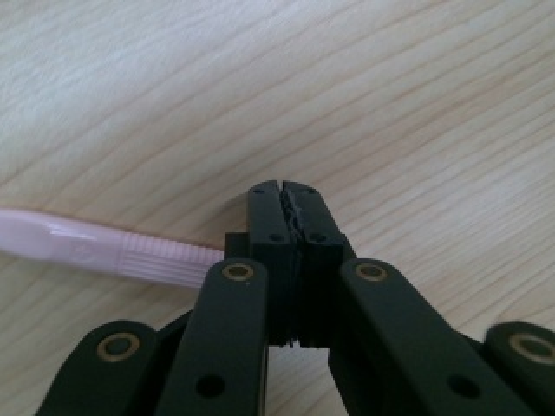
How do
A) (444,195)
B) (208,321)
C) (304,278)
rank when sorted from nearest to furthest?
(208,321) < (304,278) < (444,195)

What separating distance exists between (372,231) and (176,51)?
0.078m

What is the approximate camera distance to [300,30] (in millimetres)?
104

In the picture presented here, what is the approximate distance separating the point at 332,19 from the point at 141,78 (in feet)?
0.180

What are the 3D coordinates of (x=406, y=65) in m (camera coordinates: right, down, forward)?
(0.038, -0.042, 0.114)

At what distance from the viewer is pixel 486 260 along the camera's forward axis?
13.5cm

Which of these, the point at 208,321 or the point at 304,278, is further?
the point at 304,278

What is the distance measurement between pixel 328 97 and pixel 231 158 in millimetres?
33

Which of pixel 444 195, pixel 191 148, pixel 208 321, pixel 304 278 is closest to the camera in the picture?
pixel 208 321

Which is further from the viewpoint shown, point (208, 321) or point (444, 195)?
point (444, 195)

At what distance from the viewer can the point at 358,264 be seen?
7.8 centimetres

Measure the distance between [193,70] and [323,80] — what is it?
0.037 m

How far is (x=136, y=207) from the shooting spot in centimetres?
10.1

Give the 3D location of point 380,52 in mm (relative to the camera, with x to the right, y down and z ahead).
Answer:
(29, -45, 111)

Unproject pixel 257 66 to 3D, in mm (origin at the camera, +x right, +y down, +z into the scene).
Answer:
(-6, -39, 103)

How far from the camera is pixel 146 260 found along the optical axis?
10.5 centimetres

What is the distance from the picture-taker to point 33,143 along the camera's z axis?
0.091 m

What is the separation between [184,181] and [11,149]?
1.77 inches

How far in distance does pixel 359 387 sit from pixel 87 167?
3.27 inches

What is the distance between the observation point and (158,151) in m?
0.100

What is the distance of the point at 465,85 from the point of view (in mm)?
120

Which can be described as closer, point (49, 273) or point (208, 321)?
point (208, 321)

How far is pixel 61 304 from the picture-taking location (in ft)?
0.331
